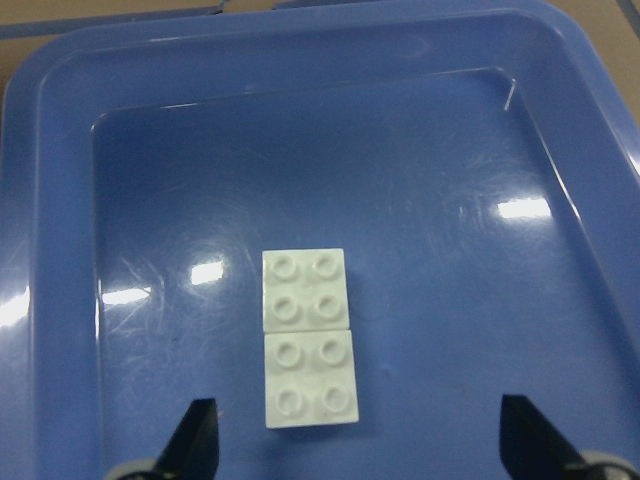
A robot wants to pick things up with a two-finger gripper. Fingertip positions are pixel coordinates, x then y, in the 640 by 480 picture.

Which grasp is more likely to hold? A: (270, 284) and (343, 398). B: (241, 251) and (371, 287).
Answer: B

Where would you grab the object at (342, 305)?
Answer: [[237, 342], [372, 335]]

